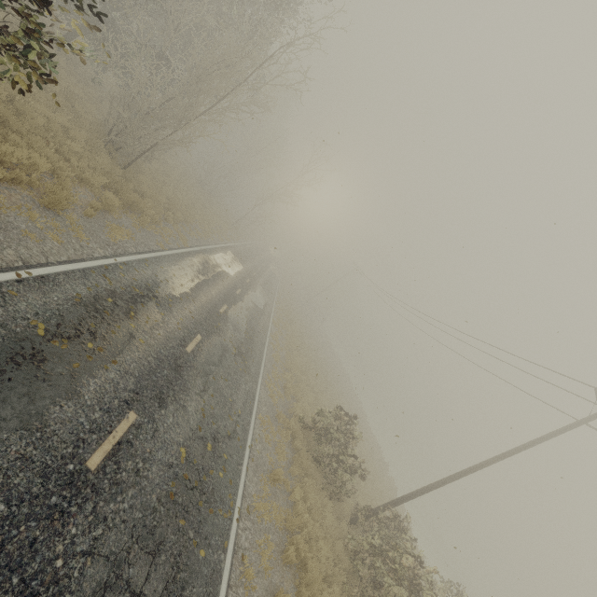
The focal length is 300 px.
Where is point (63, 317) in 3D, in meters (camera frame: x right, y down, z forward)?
(-4.95, 0.40, 6.29)

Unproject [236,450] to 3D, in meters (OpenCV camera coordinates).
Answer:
(-1.87, 4.56, 8.98)

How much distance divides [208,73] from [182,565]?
17.3 m

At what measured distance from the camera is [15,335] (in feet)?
17.0

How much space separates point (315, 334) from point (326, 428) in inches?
1197

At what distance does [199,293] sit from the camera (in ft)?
45.0

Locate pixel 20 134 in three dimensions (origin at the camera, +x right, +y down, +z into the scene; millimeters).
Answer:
(-8672, -5099, 9297)

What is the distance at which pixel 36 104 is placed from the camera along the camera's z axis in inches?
435

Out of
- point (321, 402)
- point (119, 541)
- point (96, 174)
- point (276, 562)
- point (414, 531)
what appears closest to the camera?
point (119, 541)

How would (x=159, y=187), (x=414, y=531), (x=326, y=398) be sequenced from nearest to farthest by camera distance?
(x=159, y=187) → (x=326, y=398) → (x=414, y=531)

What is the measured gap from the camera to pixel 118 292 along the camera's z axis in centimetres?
847

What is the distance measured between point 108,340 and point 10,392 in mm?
2454

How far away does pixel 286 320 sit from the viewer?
31859 millimetres

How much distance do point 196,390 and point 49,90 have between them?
1459 centimetres

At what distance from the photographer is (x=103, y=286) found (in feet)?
26.5

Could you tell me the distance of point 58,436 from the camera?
4742mm

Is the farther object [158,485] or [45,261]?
[45,261]

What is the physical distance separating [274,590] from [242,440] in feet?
12.0

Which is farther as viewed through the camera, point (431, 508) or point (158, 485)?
point (431, 508)

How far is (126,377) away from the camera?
6.74m

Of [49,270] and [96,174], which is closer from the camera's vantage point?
[49,270]

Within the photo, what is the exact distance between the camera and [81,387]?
5.62 m
